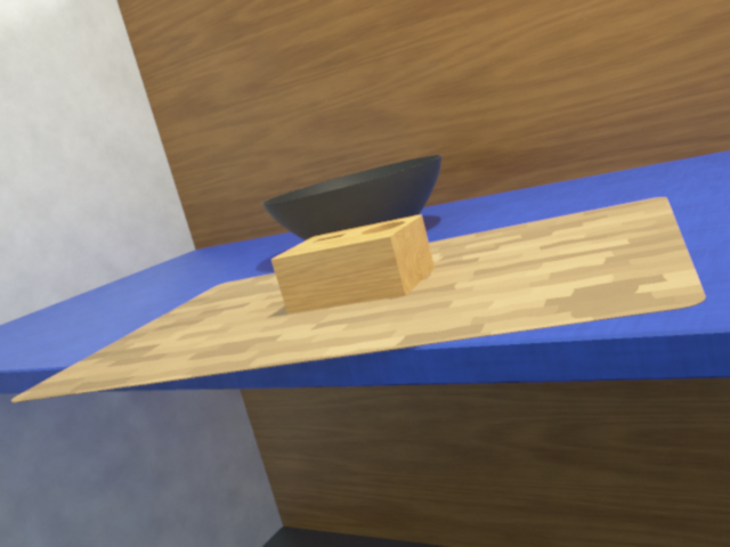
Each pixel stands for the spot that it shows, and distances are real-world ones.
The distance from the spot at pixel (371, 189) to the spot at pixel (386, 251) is 26 centimetres.
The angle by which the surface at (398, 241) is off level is 90°.
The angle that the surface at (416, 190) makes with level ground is 55°.
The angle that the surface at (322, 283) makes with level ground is 90°.
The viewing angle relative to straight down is 79°.
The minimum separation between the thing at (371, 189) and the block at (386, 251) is 13 centimetres.
